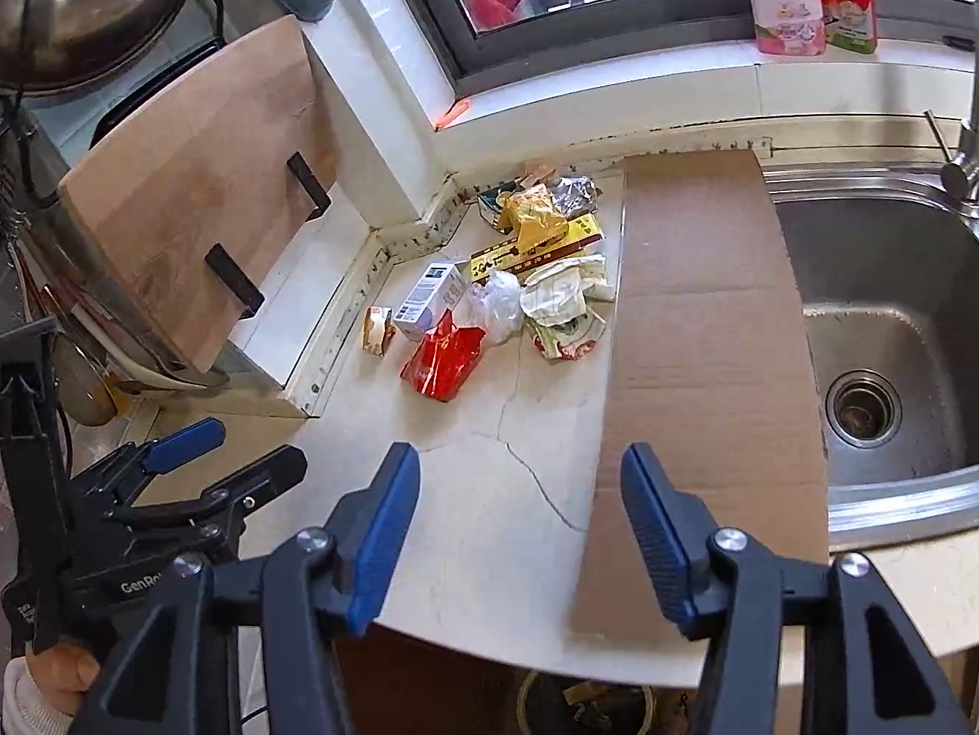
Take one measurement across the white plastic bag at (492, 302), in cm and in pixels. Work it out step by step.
Physical span ≈ 7.0 cm
Edge pixels: (492, 269), (492, 344)
Span in pixels = 344 − 269 = 75 px
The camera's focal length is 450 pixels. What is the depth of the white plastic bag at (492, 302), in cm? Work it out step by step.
Distance from the camera = focal length × physical span / span in pixels = 450 × 7.0 / 75 = 42.0 cm
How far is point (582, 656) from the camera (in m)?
0.230
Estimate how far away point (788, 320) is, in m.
0.316
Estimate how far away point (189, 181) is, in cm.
27.8
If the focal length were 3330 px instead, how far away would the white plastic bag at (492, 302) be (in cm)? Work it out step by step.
Distance from the camera = focal length × physical span / span in pixels = 3330 × 7.0 / 75 = 310.8 cm
